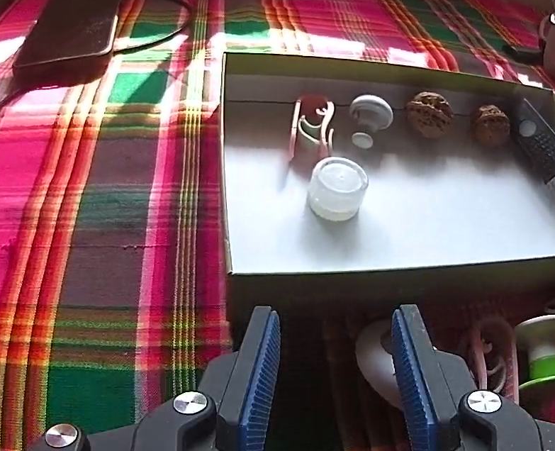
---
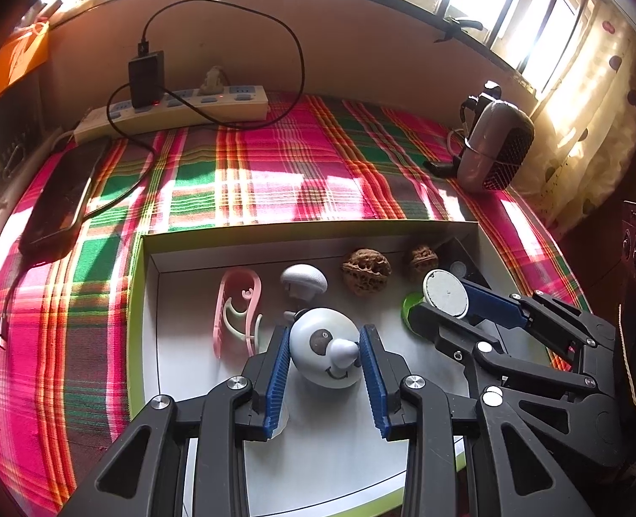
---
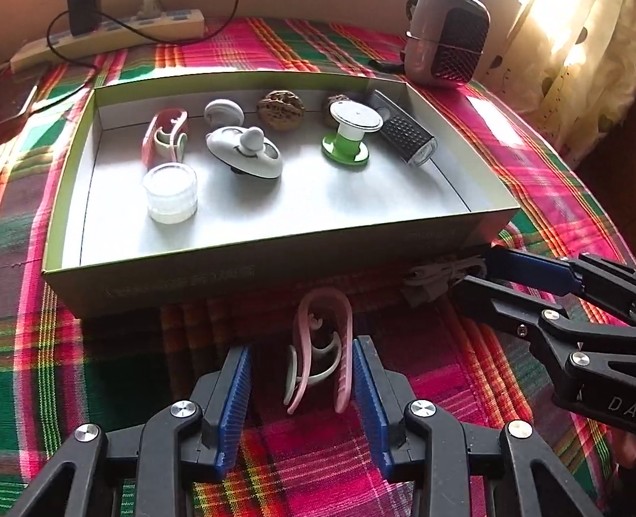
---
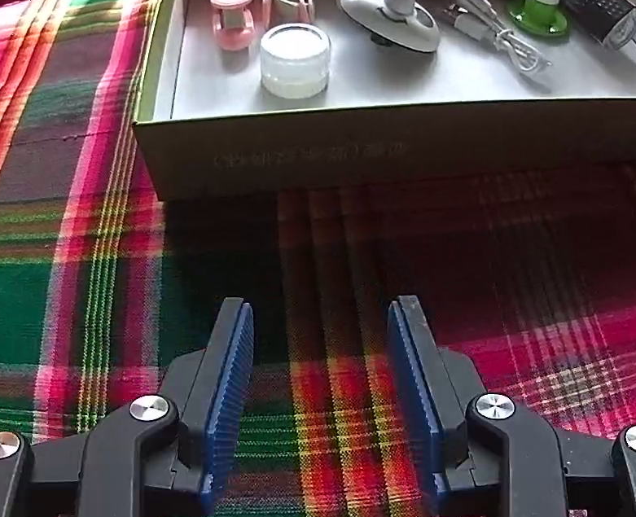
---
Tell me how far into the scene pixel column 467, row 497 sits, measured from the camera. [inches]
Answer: Roughly 2.8 in.
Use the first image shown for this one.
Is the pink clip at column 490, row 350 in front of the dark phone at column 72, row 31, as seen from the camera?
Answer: Yes.
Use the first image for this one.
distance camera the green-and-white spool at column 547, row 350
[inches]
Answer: Roughly 6.0 in.
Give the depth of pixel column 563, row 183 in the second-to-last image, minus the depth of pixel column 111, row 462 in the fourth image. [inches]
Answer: 9.5 in.
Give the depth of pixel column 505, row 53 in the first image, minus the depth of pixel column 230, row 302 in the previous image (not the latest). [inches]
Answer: 9.7 in.
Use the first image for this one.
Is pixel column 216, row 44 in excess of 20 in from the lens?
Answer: No.
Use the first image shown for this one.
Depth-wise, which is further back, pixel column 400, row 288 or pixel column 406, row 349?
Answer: Pixel column 400, row 288.
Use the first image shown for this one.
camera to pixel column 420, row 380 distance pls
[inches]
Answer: Roughly 3.4 in.
